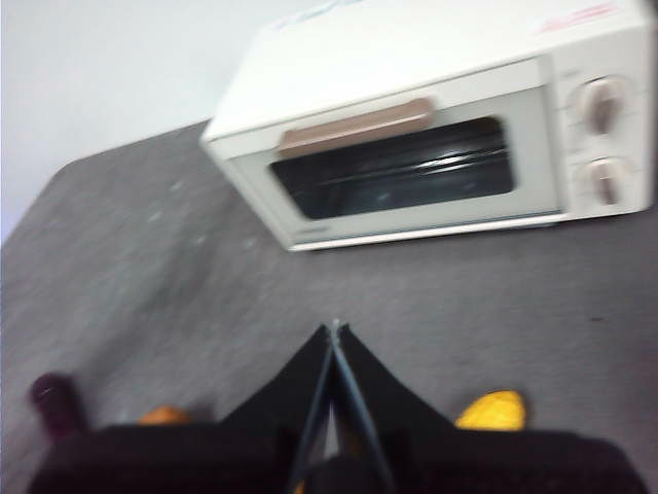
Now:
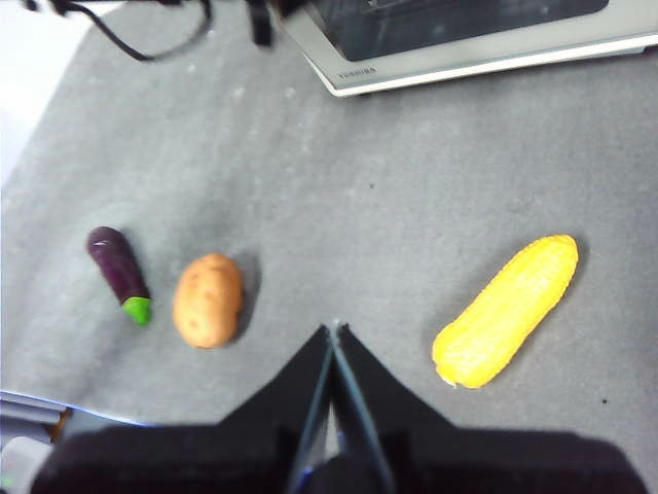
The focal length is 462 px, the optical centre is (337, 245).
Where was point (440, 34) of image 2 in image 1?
[384, 202]
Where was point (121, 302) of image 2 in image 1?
hidden
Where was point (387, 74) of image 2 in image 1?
[338, 233]
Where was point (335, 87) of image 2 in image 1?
[293, 242]
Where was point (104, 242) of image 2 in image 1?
[50, 389]
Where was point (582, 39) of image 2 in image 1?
[503, 214]
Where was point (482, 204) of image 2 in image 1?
[431, 356]
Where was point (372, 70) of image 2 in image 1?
[326, 229]
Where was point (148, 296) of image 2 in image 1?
hidden
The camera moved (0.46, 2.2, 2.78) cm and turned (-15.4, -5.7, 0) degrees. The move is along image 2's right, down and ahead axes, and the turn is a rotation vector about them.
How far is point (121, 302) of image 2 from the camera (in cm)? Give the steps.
Same point in image 1: hidden, so can't triangulate
Estimated depth ≈ 51.9 cm
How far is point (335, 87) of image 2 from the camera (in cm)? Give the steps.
Same point in image 1: (293, 242)
Lens distortion: small
With the camera's turn undone = (293, 242) rotated by (15.4, 5.7, 0) degrees = (339, 115)
Disparity in y = 115 - 87 = 28 px
Pixels from centre = 115 - 245 = -130 px
Depth = (focal length × move down - pixels from centre × move ahead) / disparity = (462 × 2.2 - (-130) × 2.78) / 28 = (1016.4 - (-361.4)) / 28 = 1377.8 / 28 = 49.2 cm
